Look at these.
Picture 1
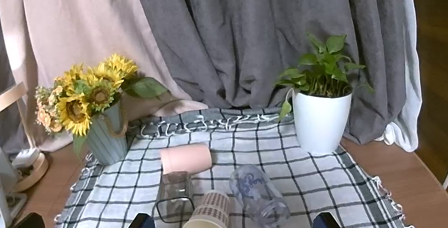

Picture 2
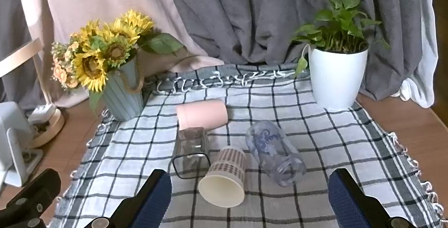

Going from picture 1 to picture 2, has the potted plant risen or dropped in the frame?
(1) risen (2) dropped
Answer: (1)
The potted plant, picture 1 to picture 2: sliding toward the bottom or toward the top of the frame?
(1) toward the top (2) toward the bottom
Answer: (1)
